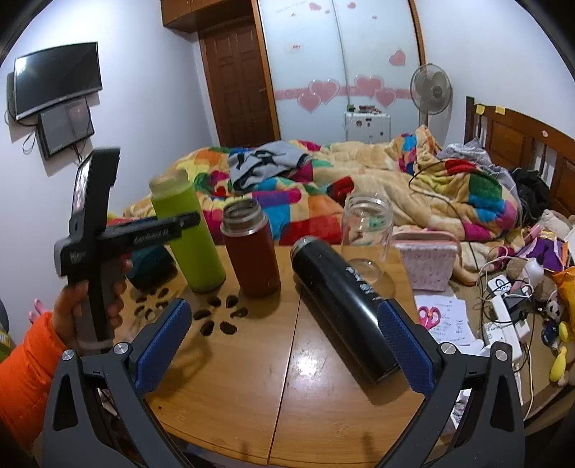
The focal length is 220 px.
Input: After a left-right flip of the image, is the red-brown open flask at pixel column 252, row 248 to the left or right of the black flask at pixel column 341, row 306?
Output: right
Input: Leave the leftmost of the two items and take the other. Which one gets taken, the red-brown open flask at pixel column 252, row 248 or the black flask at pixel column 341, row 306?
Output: the black flask
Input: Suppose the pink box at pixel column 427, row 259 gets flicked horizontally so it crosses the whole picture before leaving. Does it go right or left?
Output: left
